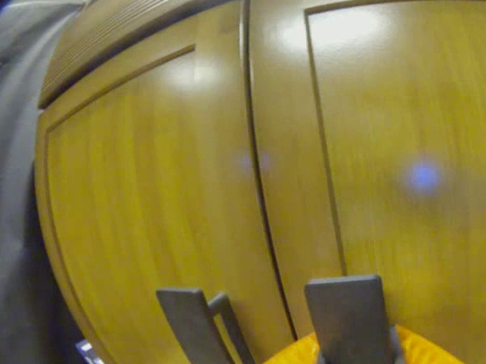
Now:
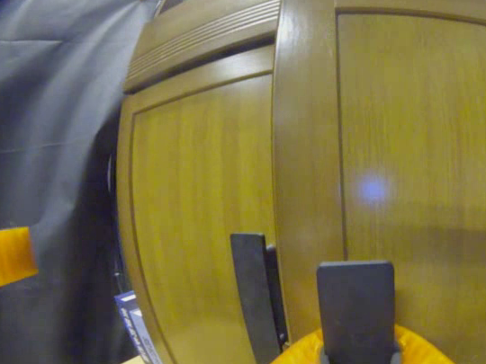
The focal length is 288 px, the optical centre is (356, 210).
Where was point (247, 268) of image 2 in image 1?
[187, 330]
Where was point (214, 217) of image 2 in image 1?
[141, 255]
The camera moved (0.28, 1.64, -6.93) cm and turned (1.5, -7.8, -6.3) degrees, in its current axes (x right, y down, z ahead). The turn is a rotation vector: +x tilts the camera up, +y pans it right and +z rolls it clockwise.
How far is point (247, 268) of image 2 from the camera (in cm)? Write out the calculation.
In image 1: (187, 330)
Lens distortion: too large to triangulate
Estimated depth ≈ 19.7 cm
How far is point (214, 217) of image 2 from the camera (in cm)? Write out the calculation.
In image 1: (141, 255)
Lens distortion: too large to triangulate
Estimated depth ≈ 24.2 cm
